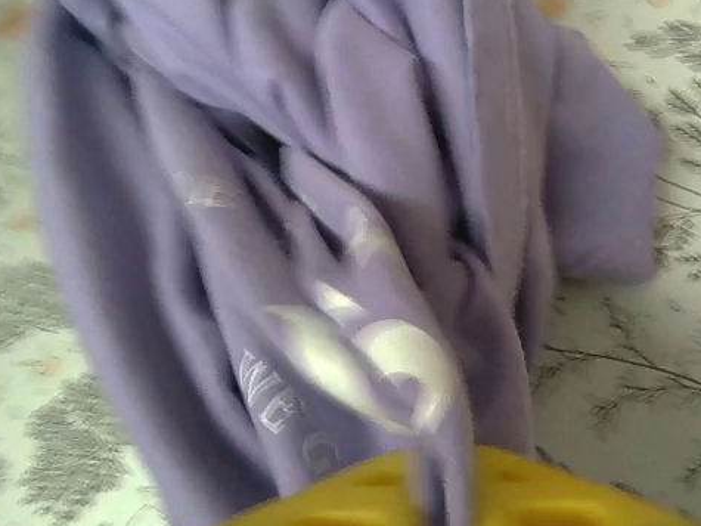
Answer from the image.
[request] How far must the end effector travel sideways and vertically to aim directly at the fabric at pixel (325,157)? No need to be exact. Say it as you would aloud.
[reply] left by three centimetres, up by four centimetres
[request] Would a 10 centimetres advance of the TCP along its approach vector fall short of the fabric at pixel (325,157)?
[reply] no
